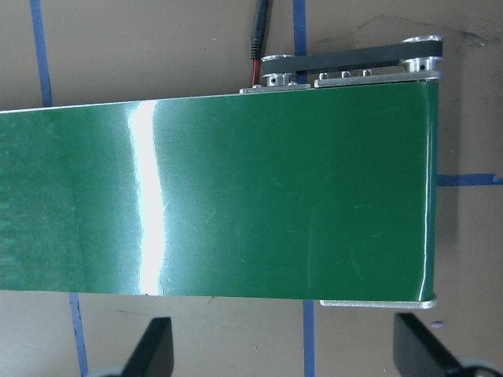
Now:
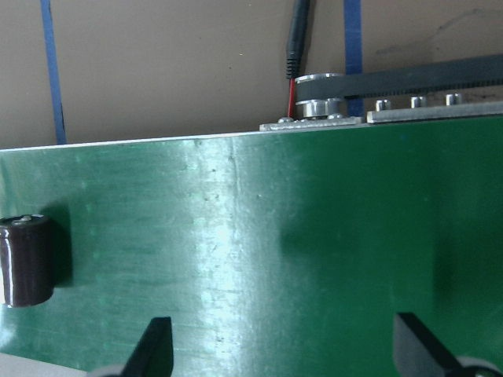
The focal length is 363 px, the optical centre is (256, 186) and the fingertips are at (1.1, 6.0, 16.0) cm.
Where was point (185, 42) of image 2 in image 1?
[166, 27]
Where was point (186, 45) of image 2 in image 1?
[168, 29]
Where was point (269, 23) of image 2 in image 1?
[237, 16]
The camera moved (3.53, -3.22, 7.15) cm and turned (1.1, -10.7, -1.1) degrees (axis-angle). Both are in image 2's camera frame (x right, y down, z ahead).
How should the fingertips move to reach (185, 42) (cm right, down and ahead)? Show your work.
Same point in image 1: (166, 27)
Lens distortion: small
Corrected for the turn = (166, 27) rotated by (-1.1, 10.7, 1.1) degrees = (239, 38)
Parallax in x = 239 − 185 = 54 px
Pixels from centre = 239 − 256 = -17 px
Depth = (focal length × move right − pixels from centre × move ahead) / parallax = (363 × 3.53 − (-17) × 7.15) / 54 = (1281.39 − (-121.55)) / 54 = 1402.94 / 54 = 26.0 cm
Right of the camera = (x − centre x) × depth / focal length = (185 − 256) × 26.0 / 363 = -5.1 cm
Down from the camera = (y − centre y) × depth / focal length = (42 − 186) × 26.0 / 363 = -10.3 cm
From the fingertips = (right, down, depth) − fingertips = (-5.1, -10.3, 26.0) − (1.1, 6.0, 16.0) = (-6.2, -16.3, 10.0) cm
Between the fingers? no
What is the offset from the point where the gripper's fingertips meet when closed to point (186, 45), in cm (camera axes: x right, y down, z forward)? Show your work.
Same point in image 1: (168, 29)
Lens distortion: small
Corrected for the turn = (168, 29) rotated by (-1.1, 10.7, 1.1) degrees = (241, 40)
Parallax in x = 241 − 186 = 55 px
Pixels from centre = 241 − 256 = -15 px
Depth = (focal length × move right − pixels from centre × move ahead) / parallax = (363 × 3.53 − (-15) × 7.15) / 55 = (1281.39 − (-107.25)) / 55 = 1388.64 / 55 = 25.2 cm
Right of the camera = (x − centre x) × depth / focal length = (186 − 256) × 25.2 / 363 = -4.9 cm
Down from the camera = (y − centre y) × depth / focal length = (45 − 186) × 25.2 / 363 = -9.8 cm
From the fingertips = (right, down, depth) − fingertips = (-4.9, -9.8, 25.2) − (1.1, 6.0, 16.0) = (-6.0, -15.8, 9.2) cm
Between the fingers? no
